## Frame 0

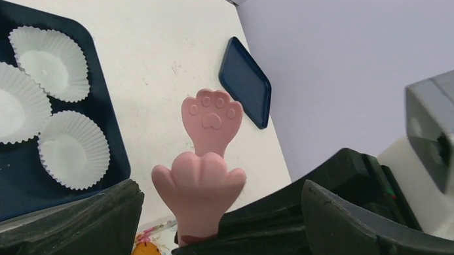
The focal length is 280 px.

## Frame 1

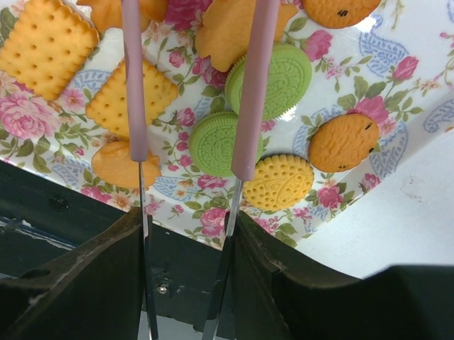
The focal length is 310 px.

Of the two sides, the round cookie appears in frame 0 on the left.
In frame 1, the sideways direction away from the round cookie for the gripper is left.
